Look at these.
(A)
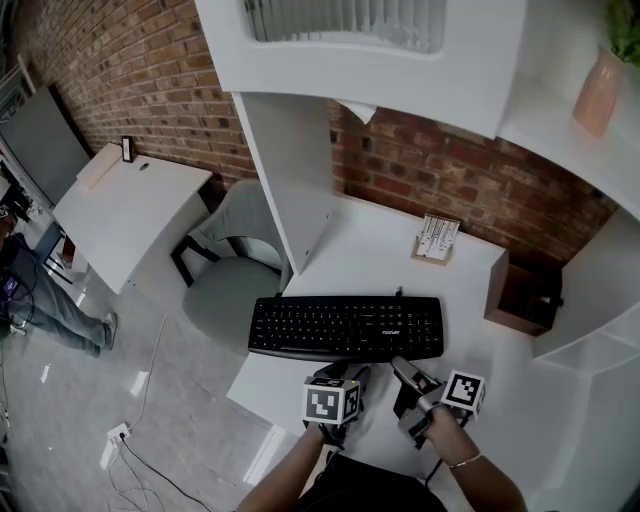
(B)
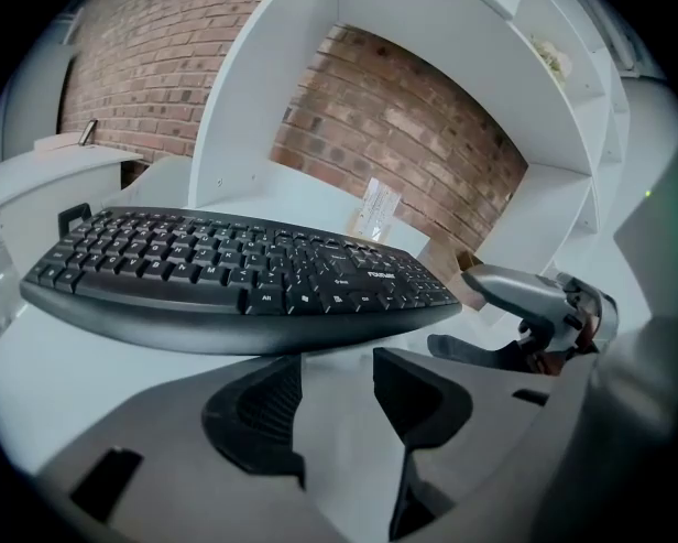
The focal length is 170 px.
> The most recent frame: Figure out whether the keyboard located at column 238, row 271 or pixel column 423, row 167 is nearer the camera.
keyboard located at column 238, row 271
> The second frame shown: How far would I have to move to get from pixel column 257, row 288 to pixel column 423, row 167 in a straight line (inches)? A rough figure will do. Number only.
22
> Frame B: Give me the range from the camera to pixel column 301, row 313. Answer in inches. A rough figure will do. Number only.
4
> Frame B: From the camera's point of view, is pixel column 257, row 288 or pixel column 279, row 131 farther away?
pixel column 279, row 131
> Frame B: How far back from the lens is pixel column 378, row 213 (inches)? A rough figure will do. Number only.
15
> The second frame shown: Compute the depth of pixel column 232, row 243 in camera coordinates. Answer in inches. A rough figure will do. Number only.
4
